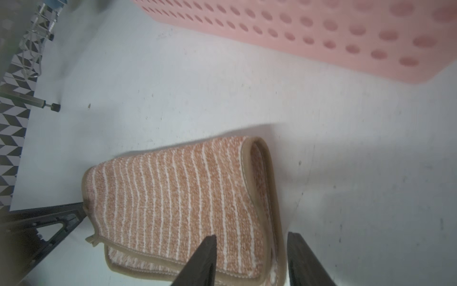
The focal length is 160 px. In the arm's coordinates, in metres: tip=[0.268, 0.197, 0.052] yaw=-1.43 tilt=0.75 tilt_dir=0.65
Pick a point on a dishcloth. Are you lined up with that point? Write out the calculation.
Dishcloth: at (178, 198)
Spot straight below the gripper: (254, 225)
Offset right in the image ≈ -0.078 m
Offset up in the image ≈ 0.014 m
Image right, in the arm's axes = (cos(yaw), sin(yaw)) = (cos(-1.43), sin(-1.43)) = (0.140, -0.990)
Image up, in the arm's axes = (-sin(yaw), cos(yaw)) = (0.990, 0.140)
Move = offset right · image right + offset up · image up = -0.078 · (0.140, -0.990) + 0.014 · (0.990, 0.140) = (0.003, 0.079) m
Goal = tip + move = (0.268, 0.197) + (0.003, 0.079) = (0.271, 0.276) m
Distance to move = √(0.003² + 0.079²) = 0.079 m
Lined up (within 0.02 m)? 0.079 ≥ 0.02, so no
